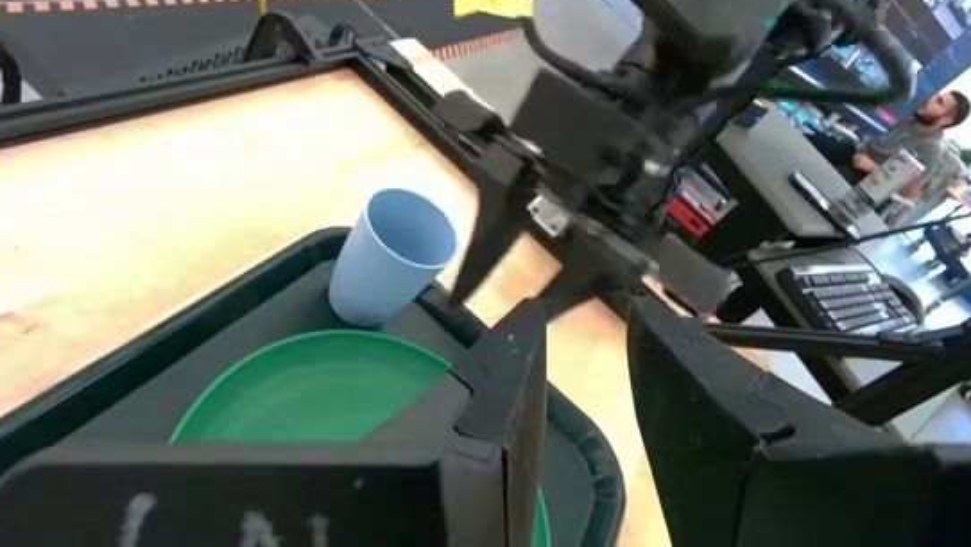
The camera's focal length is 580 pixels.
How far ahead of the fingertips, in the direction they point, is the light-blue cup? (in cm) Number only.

29.7

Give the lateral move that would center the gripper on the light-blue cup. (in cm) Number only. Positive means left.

13.0

